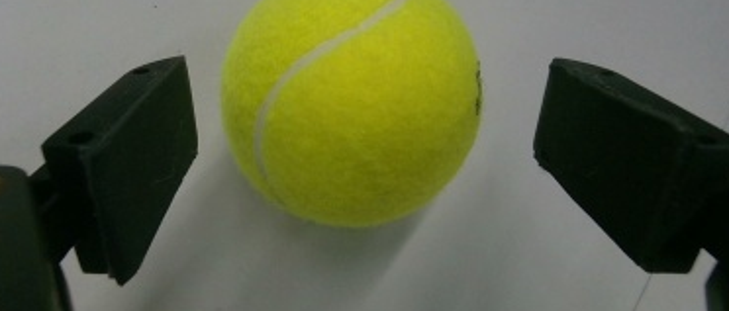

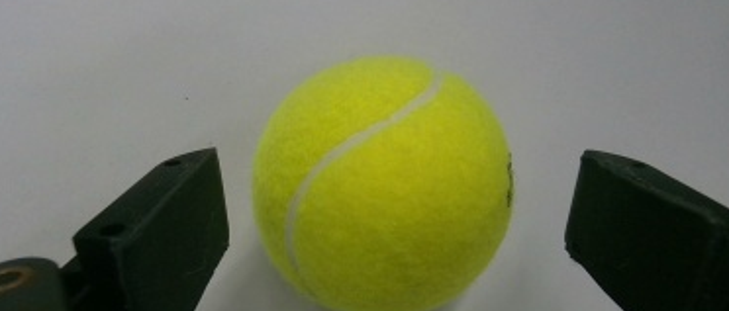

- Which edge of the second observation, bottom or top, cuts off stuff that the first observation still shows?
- Bottom.
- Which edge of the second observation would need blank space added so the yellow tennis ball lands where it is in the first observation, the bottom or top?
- Bottom.
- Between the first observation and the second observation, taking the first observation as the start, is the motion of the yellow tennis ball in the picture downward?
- Yes.
